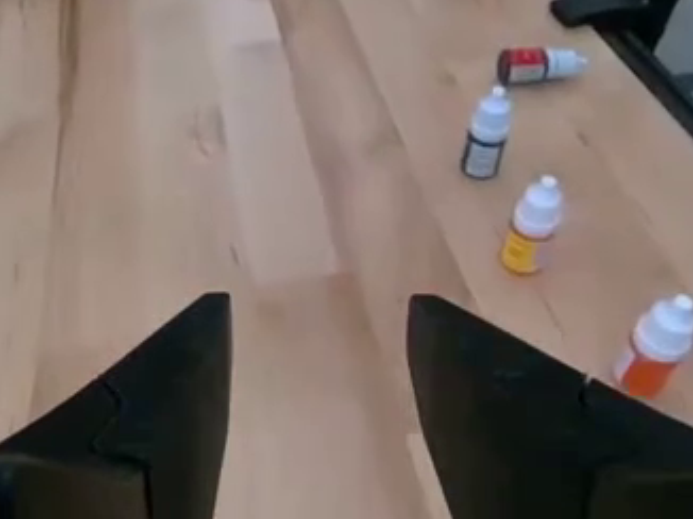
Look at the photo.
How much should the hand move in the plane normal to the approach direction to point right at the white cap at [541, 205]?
10.4 centimetres to the right / 3.9 centimetres down
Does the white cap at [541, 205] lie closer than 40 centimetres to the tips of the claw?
yes
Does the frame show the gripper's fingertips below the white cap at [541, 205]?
yes
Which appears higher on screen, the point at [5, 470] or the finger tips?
the finger tips
